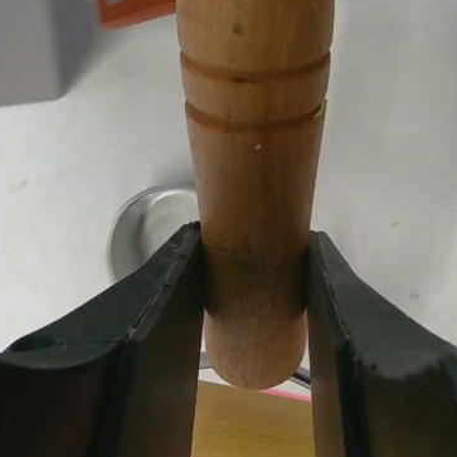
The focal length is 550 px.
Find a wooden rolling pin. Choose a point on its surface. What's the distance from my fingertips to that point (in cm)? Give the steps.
Where the fingertips would meet: pixel (256, 242), depth ~ 14.9 cm
Wooden rolling pin: pixel (253, 15), depth ~ 8.9 cm
Forward = object depth - fingertip depth = 8.9 - 14.9 = -6.0 cm
Right of the fingertips ~ 0.2 cm
Down from the fingertips ~ -4.4 cm
Distance = sqrt(forward**2 + right**2 + down**2) = sqrt((-6.0)**2 + 0.2**2 + (-4.4)**2) = 7.4 cm
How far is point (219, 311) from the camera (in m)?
0.131
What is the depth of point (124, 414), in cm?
6.1
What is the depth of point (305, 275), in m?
0.128
